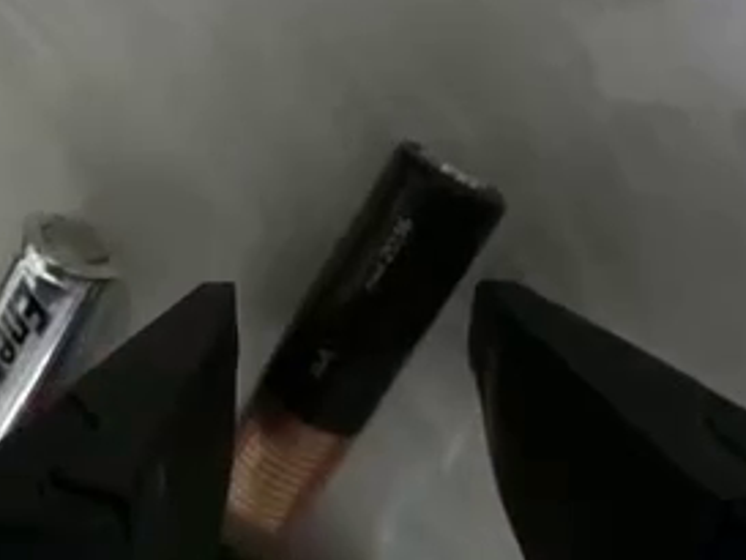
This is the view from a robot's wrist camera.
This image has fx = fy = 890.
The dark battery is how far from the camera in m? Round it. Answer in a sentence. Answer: The z-distance from the camera to the dark battery is 0.09 metres.
